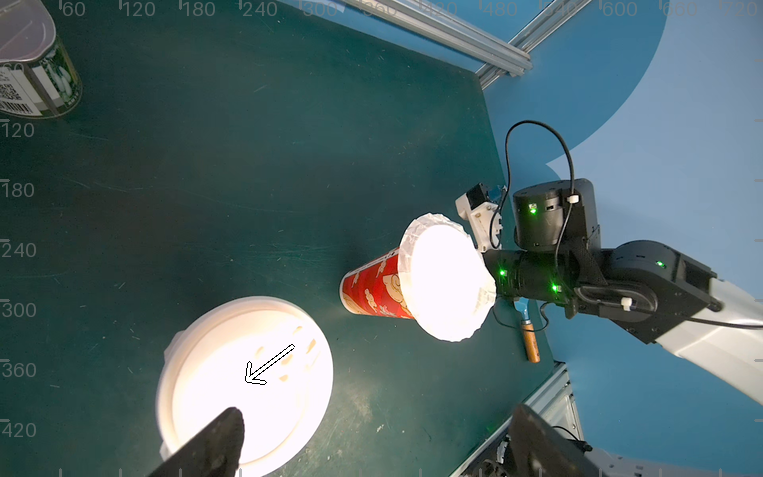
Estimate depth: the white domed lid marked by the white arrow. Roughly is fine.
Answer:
The depth is 14 centimeters.
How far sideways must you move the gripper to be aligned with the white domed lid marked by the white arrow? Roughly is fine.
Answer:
For the white domed lid marked by the white arrow: 7 centimeters left.
